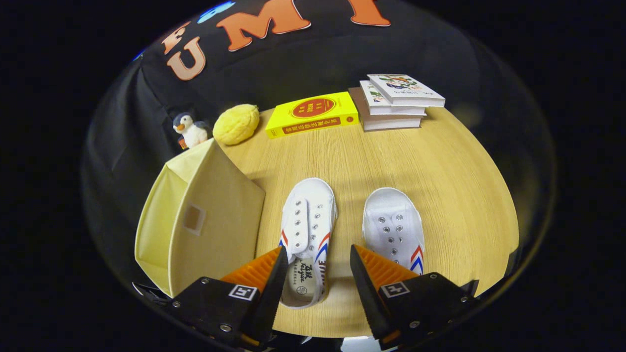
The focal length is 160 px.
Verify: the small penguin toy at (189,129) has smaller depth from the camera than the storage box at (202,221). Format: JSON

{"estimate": false}

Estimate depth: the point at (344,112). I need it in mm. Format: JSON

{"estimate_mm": 393}

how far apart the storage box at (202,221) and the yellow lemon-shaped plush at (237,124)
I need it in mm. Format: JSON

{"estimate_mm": 383}

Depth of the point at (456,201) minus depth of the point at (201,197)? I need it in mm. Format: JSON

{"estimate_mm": 36}

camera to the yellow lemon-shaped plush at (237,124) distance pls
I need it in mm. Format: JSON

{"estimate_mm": 440}

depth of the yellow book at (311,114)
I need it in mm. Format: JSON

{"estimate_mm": 427}

